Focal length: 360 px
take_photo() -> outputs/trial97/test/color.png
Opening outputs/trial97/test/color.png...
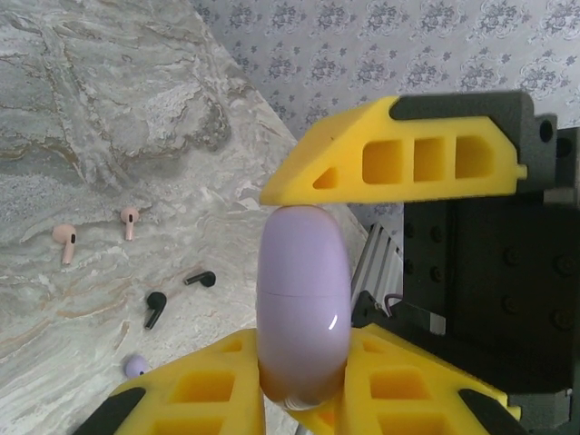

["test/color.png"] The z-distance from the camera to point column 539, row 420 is 9.5 cm.
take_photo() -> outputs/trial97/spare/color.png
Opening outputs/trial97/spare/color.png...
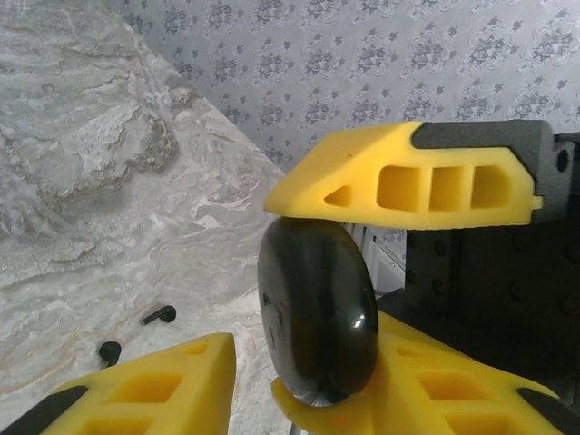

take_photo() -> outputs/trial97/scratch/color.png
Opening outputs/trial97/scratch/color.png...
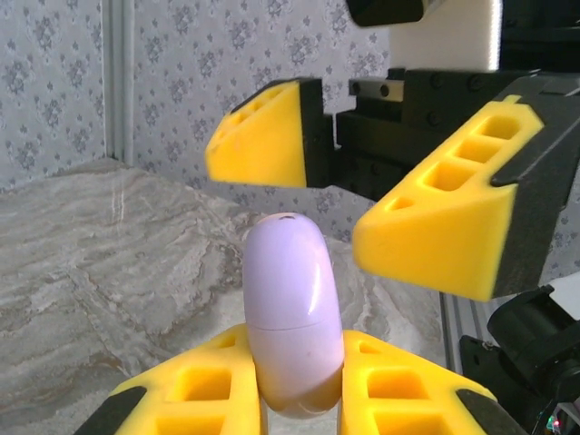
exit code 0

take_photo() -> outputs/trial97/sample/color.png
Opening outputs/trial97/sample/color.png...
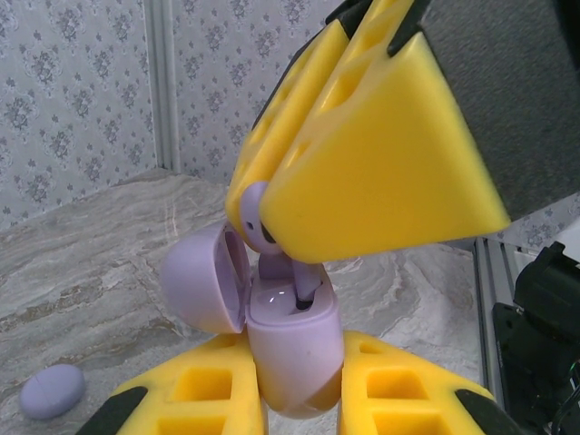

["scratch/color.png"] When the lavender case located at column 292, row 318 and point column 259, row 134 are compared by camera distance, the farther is point column 259, row 134.
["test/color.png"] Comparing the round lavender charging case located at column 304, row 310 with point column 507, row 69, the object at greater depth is point column 507, row 69.
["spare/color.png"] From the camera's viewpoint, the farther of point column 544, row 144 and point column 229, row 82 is point column 229, row 82.
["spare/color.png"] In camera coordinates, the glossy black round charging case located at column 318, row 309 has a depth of 7.1 cm.
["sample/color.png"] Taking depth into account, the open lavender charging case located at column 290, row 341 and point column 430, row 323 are 44.9 cm apart.
